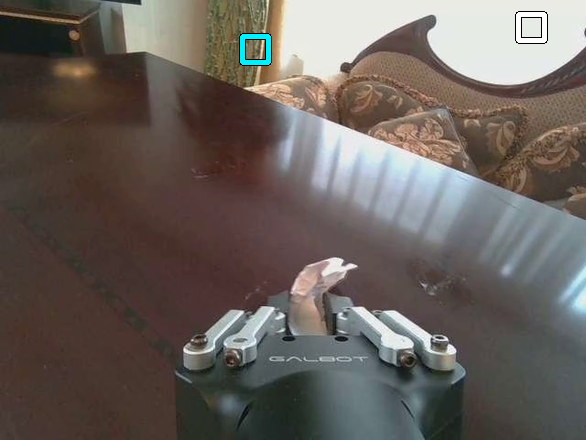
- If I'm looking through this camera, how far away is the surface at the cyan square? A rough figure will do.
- 243 cm
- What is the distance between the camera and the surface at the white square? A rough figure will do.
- 133 cm
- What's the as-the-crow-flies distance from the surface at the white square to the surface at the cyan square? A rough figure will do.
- 164 cm
